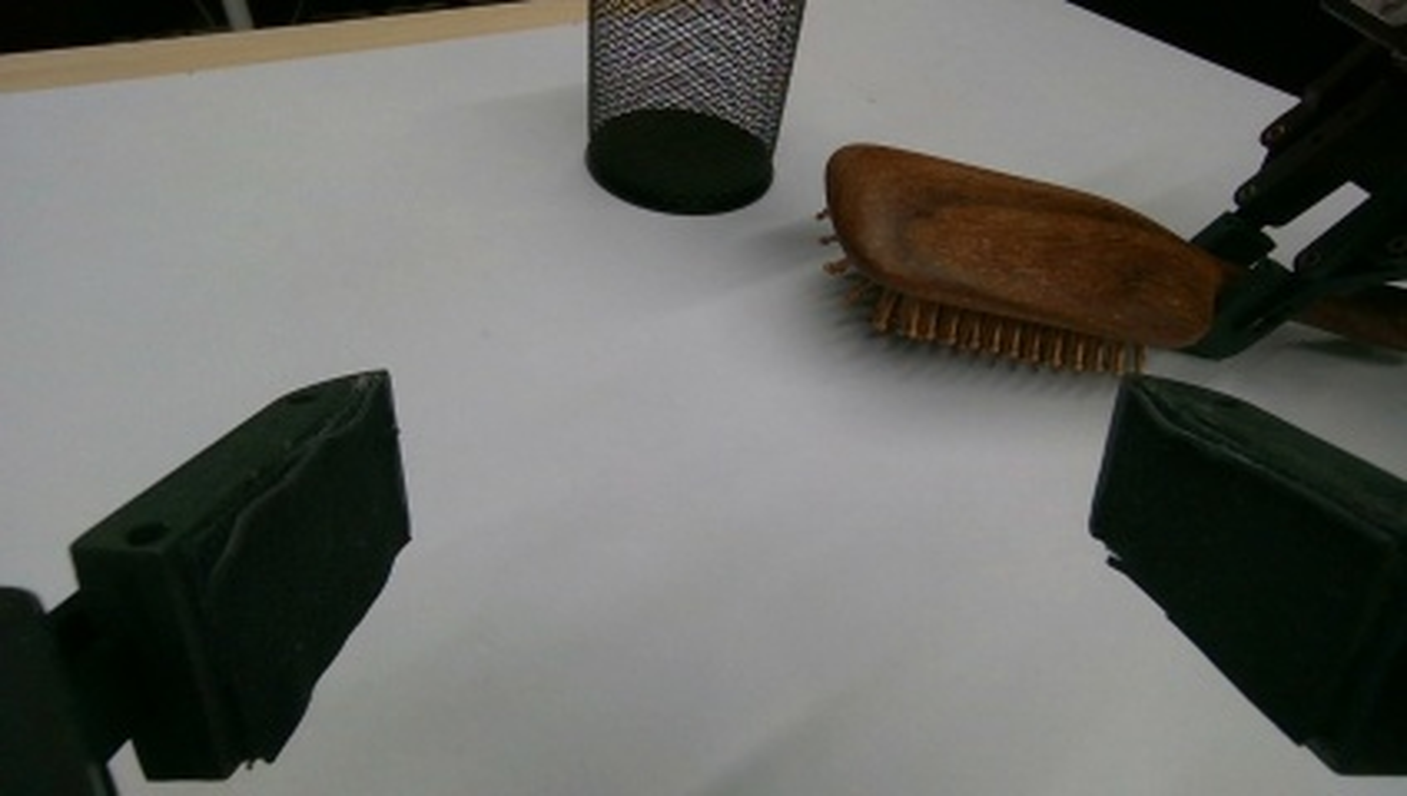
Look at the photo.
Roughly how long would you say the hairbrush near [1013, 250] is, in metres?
Around 0.128m

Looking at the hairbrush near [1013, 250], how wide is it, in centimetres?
Around 6.1cm

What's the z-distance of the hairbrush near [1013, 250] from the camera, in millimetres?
Around 225mm

